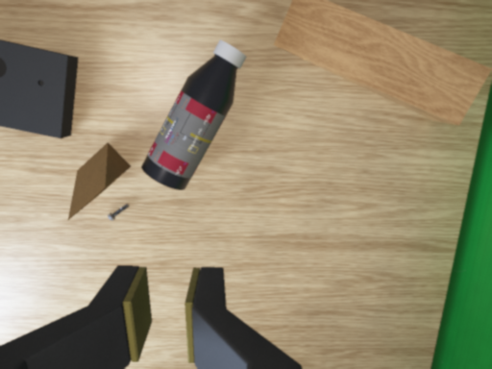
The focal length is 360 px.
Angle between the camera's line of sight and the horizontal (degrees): 74°
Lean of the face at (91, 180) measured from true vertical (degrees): 23°
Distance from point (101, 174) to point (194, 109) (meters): 0.109 meters
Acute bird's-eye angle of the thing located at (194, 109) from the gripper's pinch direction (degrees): 61°
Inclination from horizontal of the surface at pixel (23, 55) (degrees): 0°
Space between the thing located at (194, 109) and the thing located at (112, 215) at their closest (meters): 0.055 meters
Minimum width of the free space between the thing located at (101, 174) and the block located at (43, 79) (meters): 0.030 meters
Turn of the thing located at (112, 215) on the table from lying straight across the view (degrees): 35°
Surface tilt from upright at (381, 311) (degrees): 90°
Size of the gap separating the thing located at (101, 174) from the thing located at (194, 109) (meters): 0.020 meters
